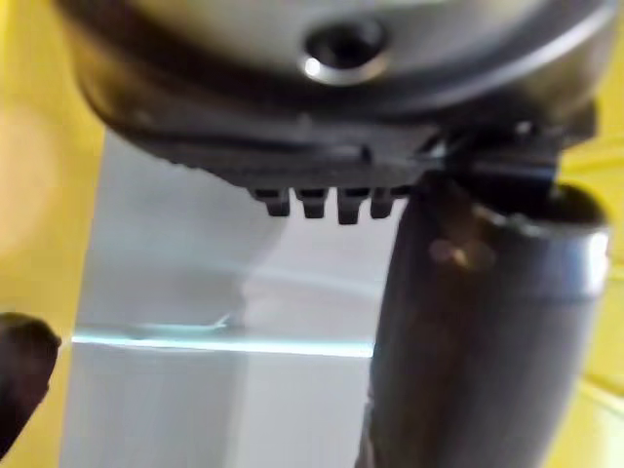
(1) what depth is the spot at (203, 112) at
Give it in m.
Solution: Its depth is about 0.047 m.
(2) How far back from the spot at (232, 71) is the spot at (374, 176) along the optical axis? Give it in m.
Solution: by 0.021 m
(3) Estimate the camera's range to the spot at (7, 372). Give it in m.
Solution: Roughly 0.187 m from the viewpoint.
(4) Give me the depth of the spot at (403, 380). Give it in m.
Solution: It's about 0.060 m away.
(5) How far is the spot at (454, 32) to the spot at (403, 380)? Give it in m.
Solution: Approximately 0.064 m.
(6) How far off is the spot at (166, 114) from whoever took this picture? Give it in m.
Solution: Estimated at 0.047 m.
